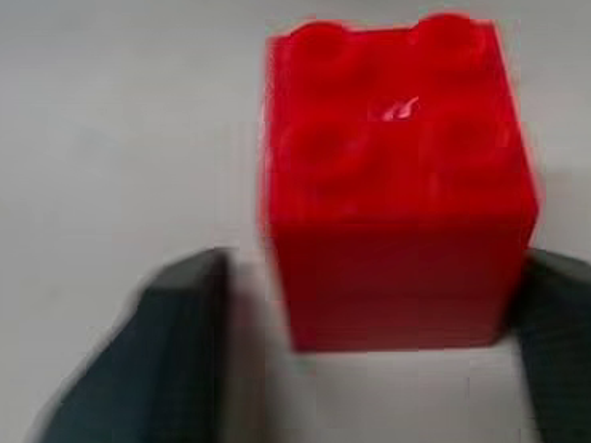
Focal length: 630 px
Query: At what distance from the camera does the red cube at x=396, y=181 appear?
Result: 79 mm
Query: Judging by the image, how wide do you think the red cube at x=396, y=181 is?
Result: 35 mm
